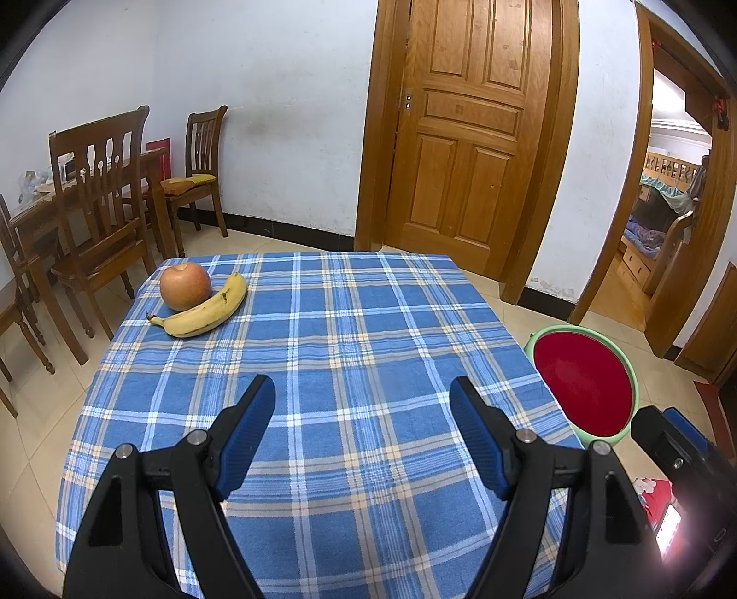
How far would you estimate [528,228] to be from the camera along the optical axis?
3.910ft

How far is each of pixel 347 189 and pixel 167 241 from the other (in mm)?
994

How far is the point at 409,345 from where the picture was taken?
1.098ft

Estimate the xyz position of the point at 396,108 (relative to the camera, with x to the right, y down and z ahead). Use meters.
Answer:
(0.168, -1.067, 1.266)

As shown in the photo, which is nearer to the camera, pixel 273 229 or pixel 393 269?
pixel 393 269

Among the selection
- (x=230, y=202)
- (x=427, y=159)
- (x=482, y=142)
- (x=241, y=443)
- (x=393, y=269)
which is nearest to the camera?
(x=241, y=443)

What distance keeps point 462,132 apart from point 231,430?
1622 millimetres

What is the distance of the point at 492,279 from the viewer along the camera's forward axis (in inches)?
63.52

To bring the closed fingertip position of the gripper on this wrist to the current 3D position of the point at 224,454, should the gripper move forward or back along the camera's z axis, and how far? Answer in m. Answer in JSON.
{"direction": "back", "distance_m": 0.067}

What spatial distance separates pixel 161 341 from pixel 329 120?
139.7 cm

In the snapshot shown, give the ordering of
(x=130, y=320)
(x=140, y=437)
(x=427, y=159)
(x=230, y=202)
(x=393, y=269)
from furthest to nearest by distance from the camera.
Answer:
(x=230, y=202), (x=427, y=159), (x=393, y=269), (x=130, y=320), (x=140, y=437)

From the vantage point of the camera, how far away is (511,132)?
1.132m

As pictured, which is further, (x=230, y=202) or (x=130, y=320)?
(x=230, y=202)

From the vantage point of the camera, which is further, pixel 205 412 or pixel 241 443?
pixel 205 412

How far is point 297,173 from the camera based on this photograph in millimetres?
1490

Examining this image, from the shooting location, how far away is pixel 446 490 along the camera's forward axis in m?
0.196

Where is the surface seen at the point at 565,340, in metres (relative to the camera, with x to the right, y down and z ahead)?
(0.376, 0.067, 0.432)

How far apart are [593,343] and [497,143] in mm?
1252

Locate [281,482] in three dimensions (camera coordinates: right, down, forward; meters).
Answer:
(-0.068, 0.144, 0.190)

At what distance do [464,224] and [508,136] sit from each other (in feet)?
1.933

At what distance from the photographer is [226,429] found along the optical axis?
0.073 meters

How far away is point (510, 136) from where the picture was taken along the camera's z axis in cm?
114.5

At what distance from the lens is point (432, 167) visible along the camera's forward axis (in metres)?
1.433

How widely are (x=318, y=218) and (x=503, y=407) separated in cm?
154.7

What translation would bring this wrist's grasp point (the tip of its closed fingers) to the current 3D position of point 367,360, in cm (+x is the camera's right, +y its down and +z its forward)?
(0.3, 2.7, 18.1)

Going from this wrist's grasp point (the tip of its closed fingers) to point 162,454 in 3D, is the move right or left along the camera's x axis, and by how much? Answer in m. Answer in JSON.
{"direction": "left", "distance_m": 0.061}

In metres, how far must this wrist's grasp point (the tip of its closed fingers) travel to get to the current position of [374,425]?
0.139
